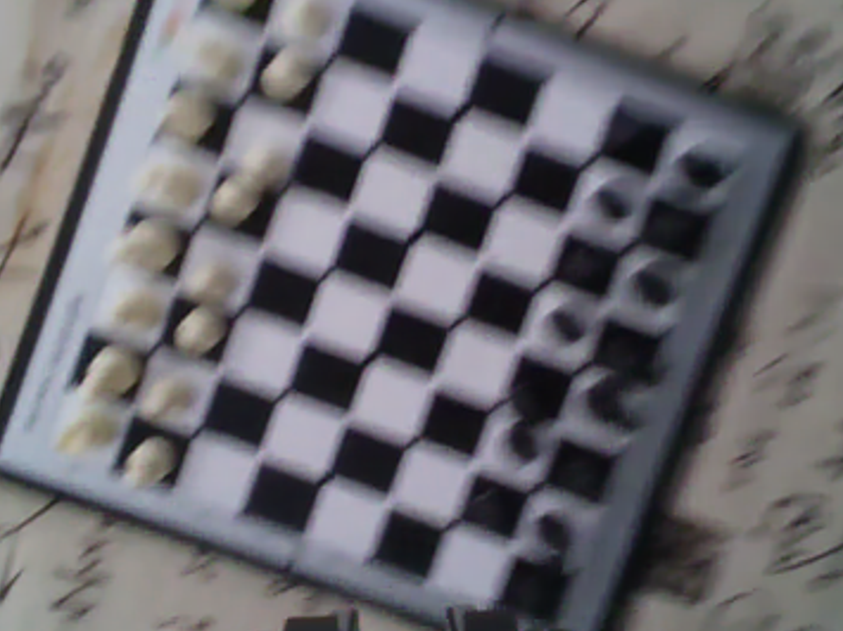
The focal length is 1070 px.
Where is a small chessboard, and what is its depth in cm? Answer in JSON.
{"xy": [419, 214], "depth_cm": 35.5}
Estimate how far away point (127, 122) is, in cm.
35.1
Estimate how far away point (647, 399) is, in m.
0.361
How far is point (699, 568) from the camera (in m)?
0.381
